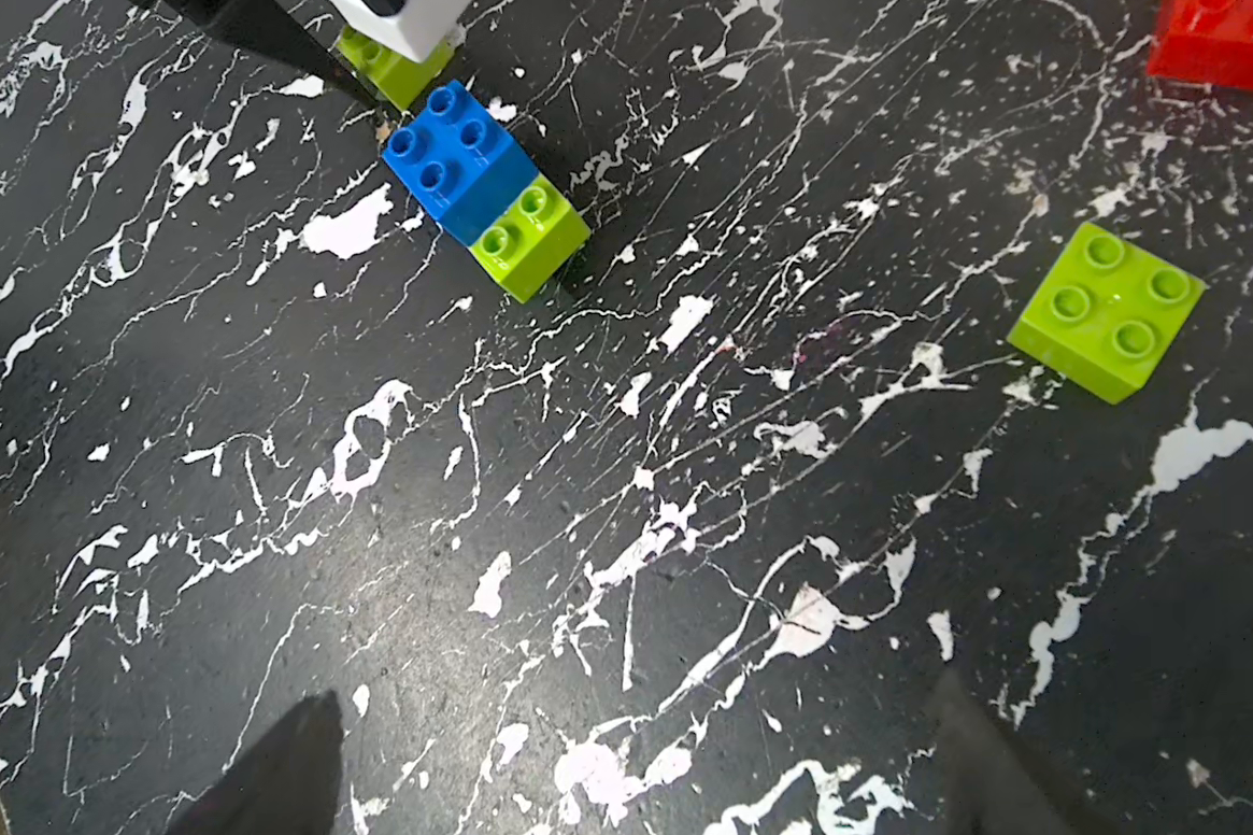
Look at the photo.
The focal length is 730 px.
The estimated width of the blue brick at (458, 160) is 36 millimeters.
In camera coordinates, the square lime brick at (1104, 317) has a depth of 185 millimeters.
